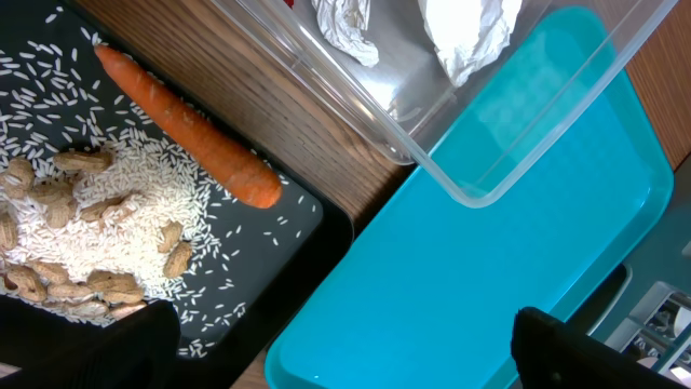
(1) Which way and how far, horizontally and vertically, to line the fingers up with the black tray near (44, 334) (inches)? Answer in JSON. Positive means right and down.
Solution: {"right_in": -7.8, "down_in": 4.3}
(2) In the wrist camera image, does the gripper need to move up or down to point straight at the teal tray near (402, 324)? Answer in JSON.
Solution: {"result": "down"}
(3) If you want to line up with the carrot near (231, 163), is it a left or a right move? Answer in JSON.
Solution: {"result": "left"}
